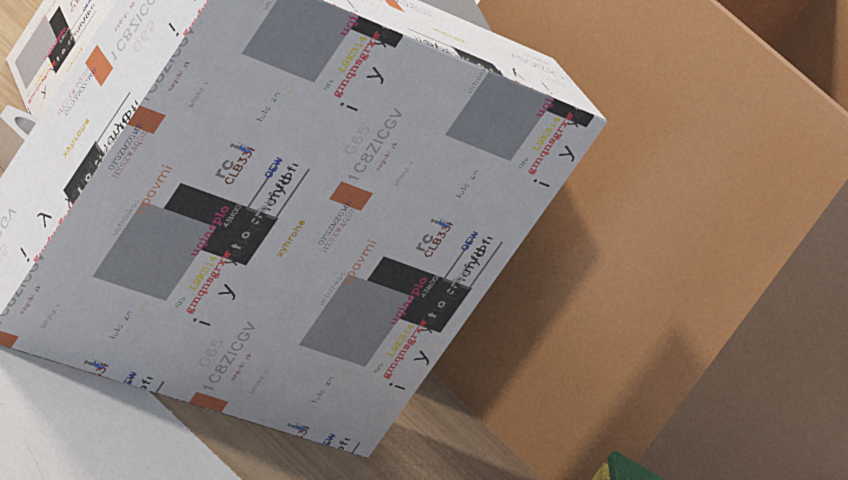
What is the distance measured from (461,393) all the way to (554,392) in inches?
1.94

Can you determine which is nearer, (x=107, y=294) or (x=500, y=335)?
(x=107, y=294)

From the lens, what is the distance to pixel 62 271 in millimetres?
1327

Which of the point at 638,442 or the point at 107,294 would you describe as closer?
the point at 107,294

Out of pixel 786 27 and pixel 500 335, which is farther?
pixel 786 27

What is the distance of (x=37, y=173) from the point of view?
1333 mm

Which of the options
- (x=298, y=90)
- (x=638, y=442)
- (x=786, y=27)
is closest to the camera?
(x=298, y=90)

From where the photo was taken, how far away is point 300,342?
1405 mm

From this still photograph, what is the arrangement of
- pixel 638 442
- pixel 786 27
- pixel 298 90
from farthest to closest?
pixel 786 27, pixel 638 442, pixel 298 90

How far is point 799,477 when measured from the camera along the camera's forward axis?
171.1 cm

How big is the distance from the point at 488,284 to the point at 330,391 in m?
0.080

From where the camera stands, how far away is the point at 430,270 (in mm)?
1414

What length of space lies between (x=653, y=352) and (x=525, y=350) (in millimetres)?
66

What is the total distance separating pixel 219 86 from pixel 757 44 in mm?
312

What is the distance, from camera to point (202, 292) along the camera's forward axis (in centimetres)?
136.5

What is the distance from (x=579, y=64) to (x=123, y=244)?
0.312 metres

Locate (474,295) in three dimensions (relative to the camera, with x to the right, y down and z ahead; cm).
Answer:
(2.1, 2.3, 143.3)

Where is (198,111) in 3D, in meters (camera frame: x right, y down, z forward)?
(-0.086, -0.049, 1.310)

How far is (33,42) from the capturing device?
1597mm

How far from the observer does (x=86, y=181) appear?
1.307 m

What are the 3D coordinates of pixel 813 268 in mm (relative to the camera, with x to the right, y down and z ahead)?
(175, 13, 1538)

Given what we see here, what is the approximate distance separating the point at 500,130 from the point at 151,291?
0.156 meters

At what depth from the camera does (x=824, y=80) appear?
1.823 metres
